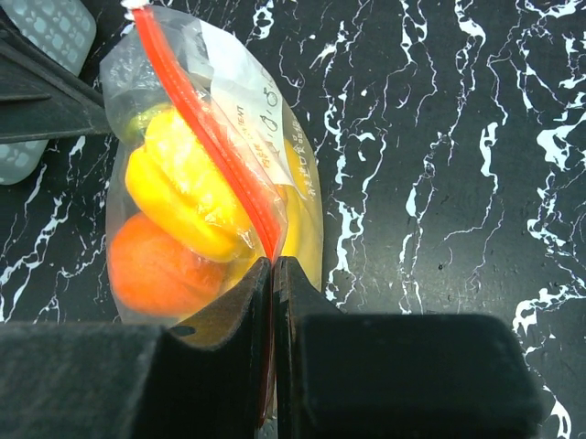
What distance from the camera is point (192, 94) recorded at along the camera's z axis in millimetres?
176

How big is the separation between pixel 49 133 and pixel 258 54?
245 mm

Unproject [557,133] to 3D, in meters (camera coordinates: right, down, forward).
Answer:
(0.229, -0.077, 0.309)

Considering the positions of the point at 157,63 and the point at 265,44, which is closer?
the point at 157,63

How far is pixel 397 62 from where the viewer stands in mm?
356

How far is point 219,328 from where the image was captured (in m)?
0.08

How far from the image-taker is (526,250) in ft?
0.96

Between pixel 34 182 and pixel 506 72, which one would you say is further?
pixel 34 182

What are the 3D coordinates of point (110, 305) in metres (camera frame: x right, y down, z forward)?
(-0.181, 0.081, 0.352)

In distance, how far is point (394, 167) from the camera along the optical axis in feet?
1.08

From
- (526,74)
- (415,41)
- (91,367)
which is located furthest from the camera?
(415,41)

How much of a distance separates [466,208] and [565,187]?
8.1 centimetres

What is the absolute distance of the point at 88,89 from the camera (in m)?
0.23

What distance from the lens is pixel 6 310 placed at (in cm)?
37.4

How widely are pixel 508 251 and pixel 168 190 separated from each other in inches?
10.56

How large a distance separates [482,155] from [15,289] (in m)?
0.48

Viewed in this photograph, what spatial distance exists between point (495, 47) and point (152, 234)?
35.0cm

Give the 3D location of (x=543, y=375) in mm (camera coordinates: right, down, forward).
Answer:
(188, 115, 268)

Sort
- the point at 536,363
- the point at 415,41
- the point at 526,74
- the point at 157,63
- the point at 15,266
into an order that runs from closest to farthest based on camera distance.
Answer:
the point at 157,63
the point at 536,363
the point at 526,74
the point at 415,41
the point at 15,266

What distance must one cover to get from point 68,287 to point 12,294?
68 mm

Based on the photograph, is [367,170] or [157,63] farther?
[367,170]

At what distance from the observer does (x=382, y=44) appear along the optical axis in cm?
36.4

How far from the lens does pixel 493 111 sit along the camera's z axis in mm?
325
